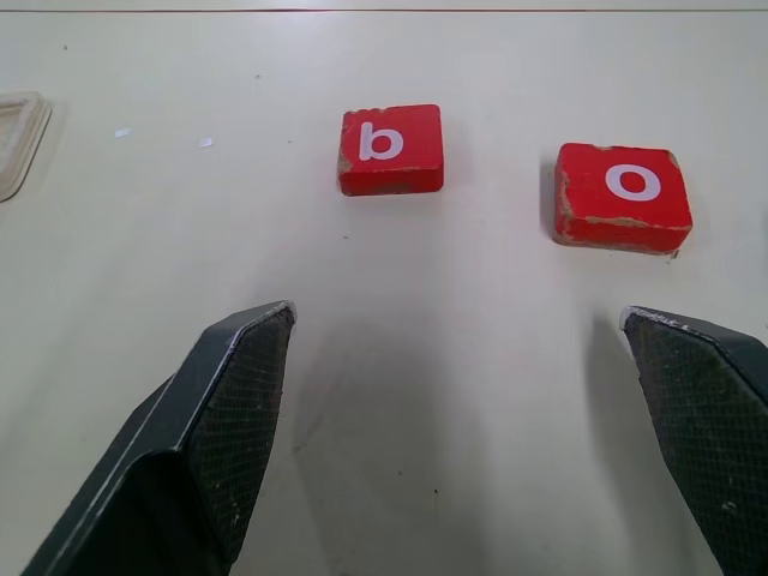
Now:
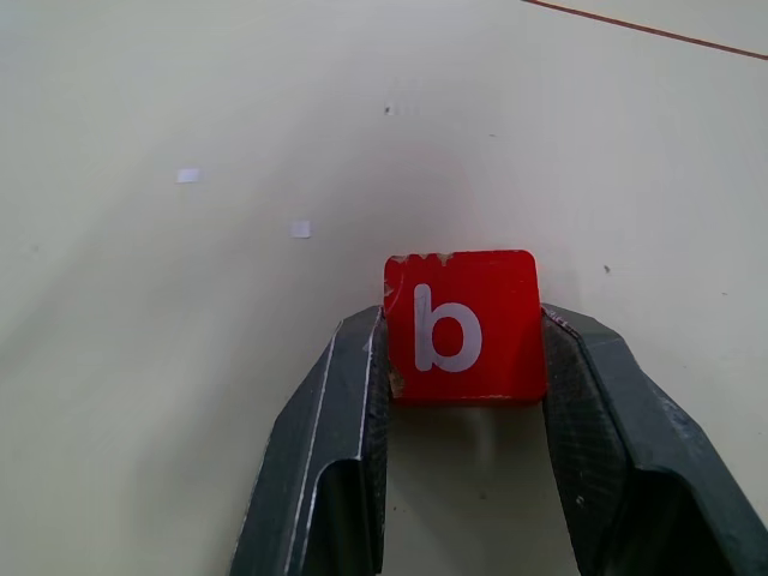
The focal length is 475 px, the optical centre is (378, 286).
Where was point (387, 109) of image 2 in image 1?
[252, 69]
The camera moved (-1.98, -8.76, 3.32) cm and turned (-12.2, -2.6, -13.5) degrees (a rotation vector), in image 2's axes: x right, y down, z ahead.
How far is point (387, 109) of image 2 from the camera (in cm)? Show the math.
In image 1: (252, 69)
Lens distortion: small
With the camera's turn undone = (252, 69) rotated by (12.2, 2.6, 13.5) degrees = (333, -91)
Parallax in y = -91 - 109 = -200 px
Pixels from centre = -91 - 286 = -377 px
Depth = (focal length × move down - pixels from centre × move ahead) / parallax = (475 × (-8.76) - (-377) × 3.32) / (-200) = (-4161 - (-1251.64)) / (-200) = -2909.36 / (-200) = 14.5 cm
